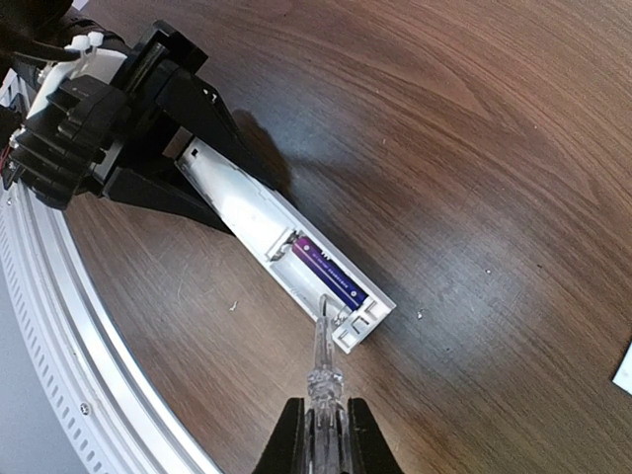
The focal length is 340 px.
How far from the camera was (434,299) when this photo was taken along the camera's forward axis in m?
0.161

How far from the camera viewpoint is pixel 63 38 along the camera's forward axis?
0.398 ft

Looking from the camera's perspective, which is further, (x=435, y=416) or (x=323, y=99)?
(x=323, y=99)

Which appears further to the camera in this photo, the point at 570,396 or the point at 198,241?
the point at 198,241

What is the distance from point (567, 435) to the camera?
0.125 meters

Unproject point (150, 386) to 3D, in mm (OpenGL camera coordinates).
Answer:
(-114, -102, -190)

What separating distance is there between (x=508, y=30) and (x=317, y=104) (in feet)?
0.497

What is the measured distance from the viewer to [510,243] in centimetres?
15.7

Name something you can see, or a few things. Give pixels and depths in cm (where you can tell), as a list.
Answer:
- clear-handled screwdriver (323, 370)
- battery (331, 272): 15.2 cm
- remote control (286, 257): 16.1 cm

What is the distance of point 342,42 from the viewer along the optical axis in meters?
0.211

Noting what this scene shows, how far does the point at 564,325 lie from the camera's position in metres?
0.140

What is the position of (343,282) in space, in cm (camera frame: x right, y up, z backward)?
(1.0, -2.1, -15.0)

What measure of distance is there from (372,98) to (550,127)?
4.46 inches

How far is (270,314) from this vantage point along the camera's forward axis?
0.592 ft

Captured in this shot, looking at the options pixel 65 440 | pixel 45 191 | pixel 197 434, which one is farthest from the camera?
pixel 65 440

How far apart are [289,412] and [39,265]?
0.315m

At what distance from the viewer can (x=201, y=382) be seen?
0.596ft

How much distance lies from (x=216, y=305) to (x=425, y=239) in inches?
4.89
